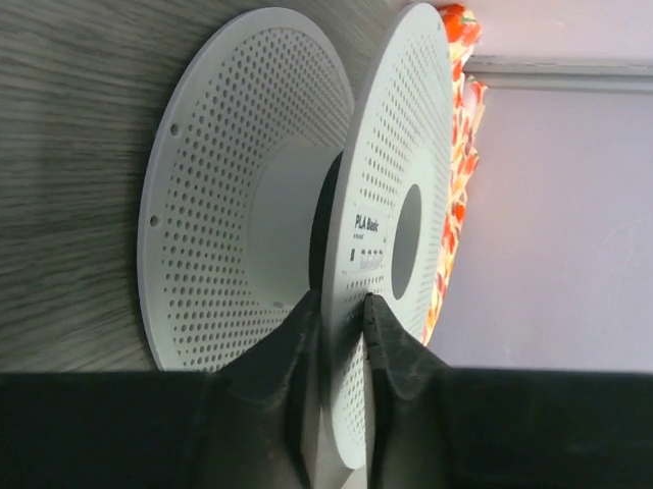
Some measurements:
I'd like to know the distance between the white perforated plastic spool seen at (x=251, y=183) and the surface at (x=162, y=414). 153 millimeters
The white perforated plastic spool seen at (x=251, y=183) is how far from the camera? 179 millimeters
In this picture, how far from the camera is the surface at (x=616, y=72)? 555 millimeters
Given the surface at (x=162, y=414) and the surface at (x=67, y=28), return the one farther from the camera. The surface at (x=67, y=28)
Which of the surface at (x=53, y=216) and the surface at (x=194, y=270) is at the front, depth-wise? The surface at (x=53, y=216)
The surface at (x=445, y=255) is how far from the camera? 574 millimeters
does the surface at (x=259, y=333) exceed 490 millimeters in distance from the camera Nope
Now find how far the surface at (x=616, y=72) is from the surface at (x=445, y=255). 327 millimeters
